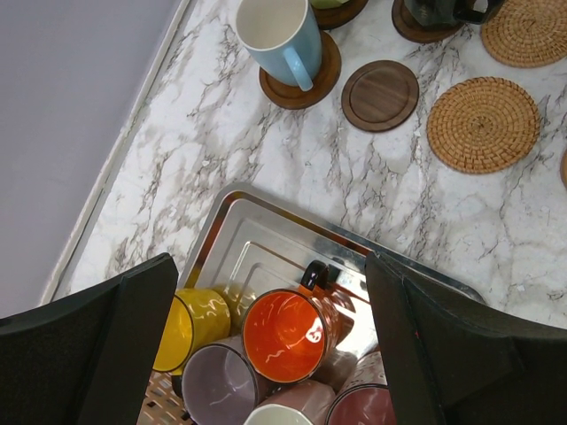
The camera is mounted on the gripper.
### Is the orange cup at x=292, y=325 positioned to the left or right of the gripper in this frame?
Right.

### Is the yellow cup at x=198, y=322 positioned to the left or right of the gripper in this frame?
Left.

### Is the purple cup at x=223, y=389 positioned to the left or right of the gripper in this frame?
Left.

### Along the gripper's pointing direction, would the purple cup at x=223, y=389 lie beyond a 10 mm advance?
Yes.

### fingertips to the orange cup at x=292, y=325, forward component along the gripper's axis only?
8.2 cm.

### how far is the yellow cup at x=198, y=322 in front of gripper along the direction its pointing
7.1 cm.

